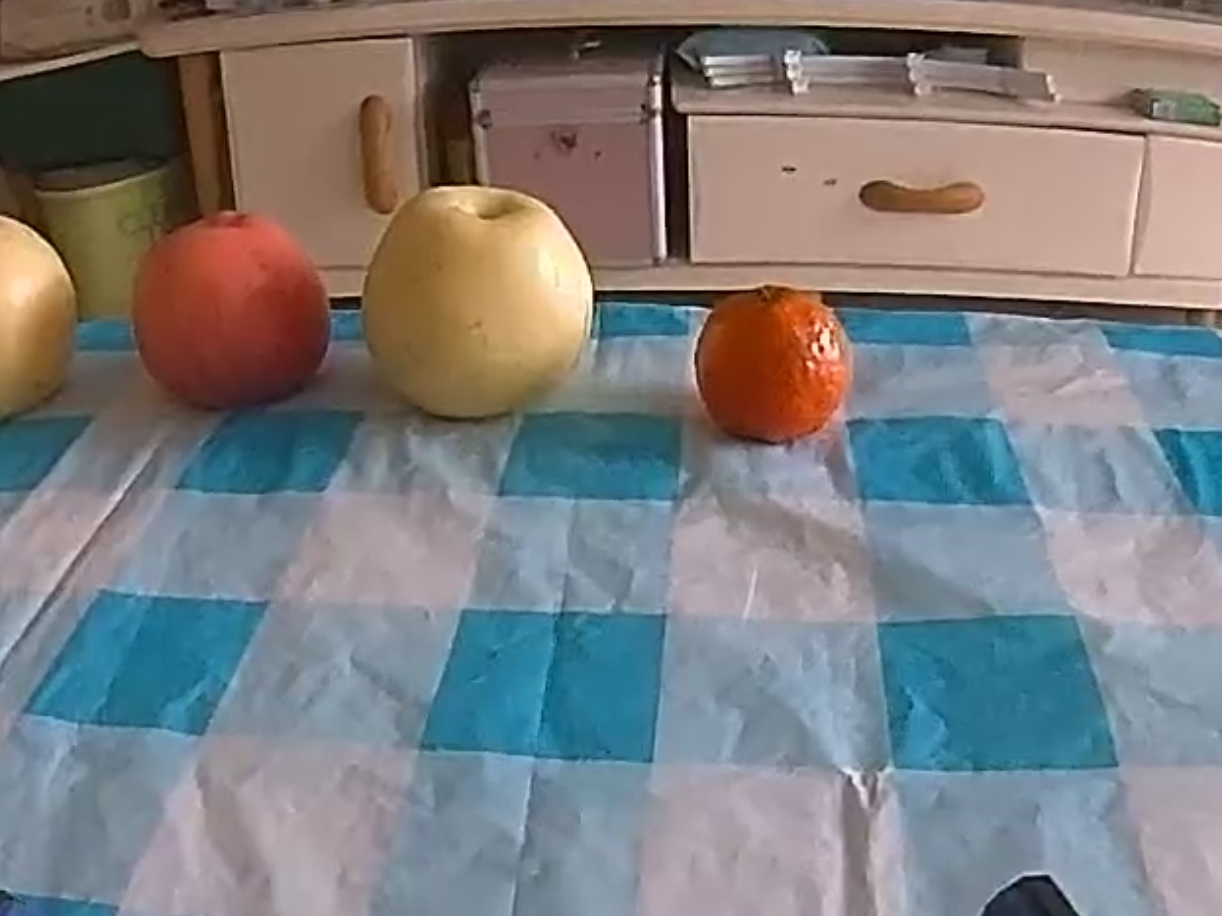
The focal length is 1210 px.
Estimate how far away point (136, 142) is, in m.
1.477
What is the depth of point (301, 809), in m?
0.274
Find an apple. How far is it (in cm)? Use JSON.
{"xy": [477, 293], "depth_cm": 38.8}
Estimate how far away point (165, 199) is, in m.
1.528
